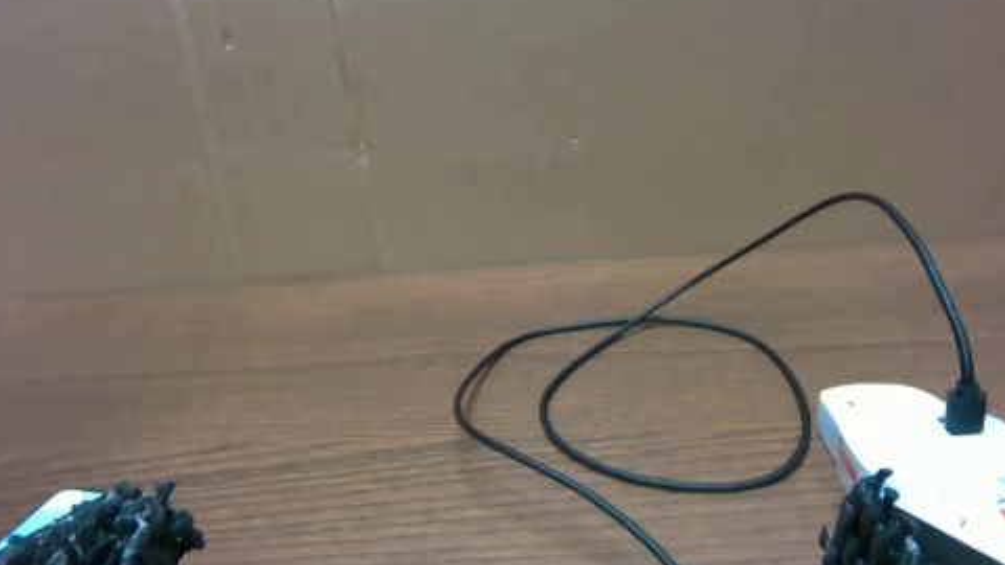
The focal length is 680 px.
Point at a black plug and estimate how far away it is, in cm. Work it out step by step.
Pixel: (964, 417)
Edges: (965, 379), (965, 434)
Span in pixels = 434 - 379 = 55 px
Actual span ≈ 2.4 cm
Distance = focal length × actual span / span in pixels = 680 × 2.4 / 55 = 29.7 cm
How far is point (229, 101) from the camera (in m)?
0.592
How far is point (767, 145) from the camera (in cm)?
56.4
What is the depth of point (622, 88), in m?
0.557
